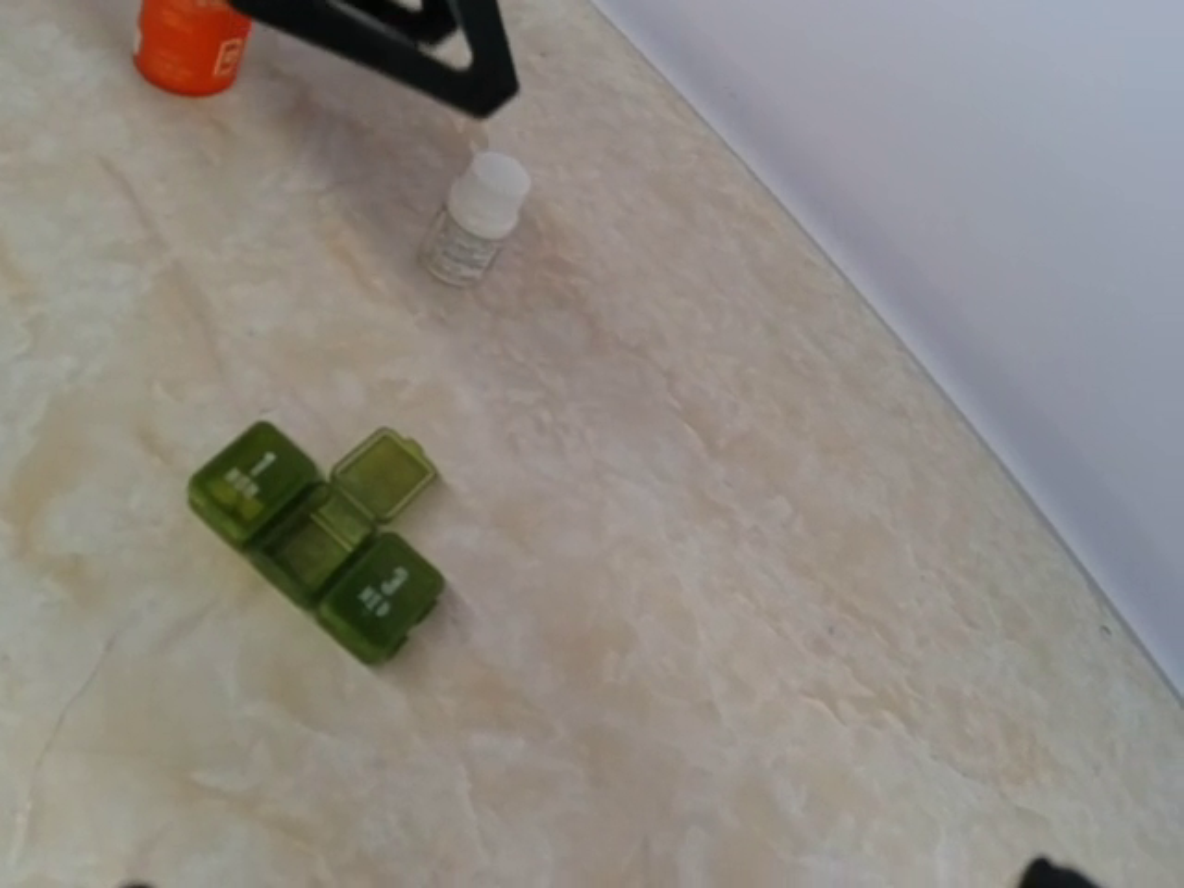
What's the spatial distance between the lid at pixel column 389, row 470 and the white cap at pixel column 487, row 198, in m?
0.131
